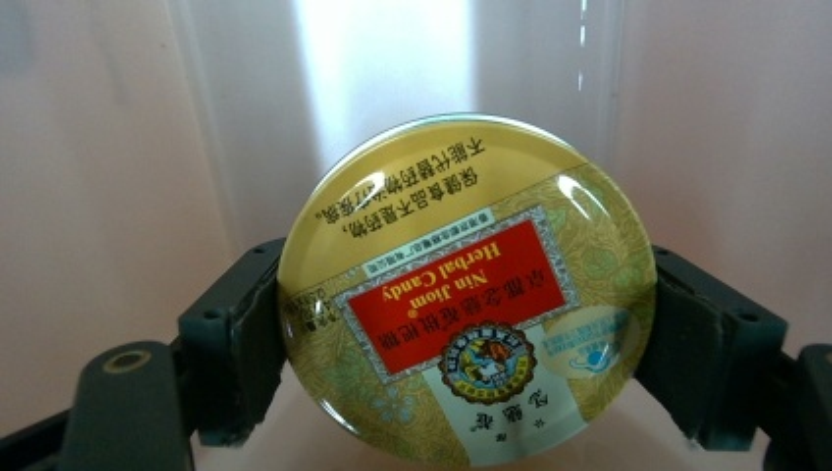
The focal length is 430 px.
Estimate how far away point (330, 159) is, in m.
0.151
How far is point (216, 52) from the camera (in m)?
0.137
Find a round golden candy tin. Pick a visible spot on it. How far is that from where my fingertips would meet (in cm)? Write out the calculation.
Where the fingertips would meet: at (449, 260), depth ≈ 11.2 cm
Round golden candy tin: at (466, 275), depth ≈ 6.8 cm
Forward = object depth - fingertip depth = 6.8 - 11.2 = -4.4 cm
Right of the fingertips ≈ -0.1 cm
Down from the fingertips ≈ 0.0 cm
Distance = √(forward² + right² + down²) = √((-4.4)² + (-0.1)² + 0.0²) = 4.4 cm
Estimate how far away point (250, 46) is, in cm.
13.7
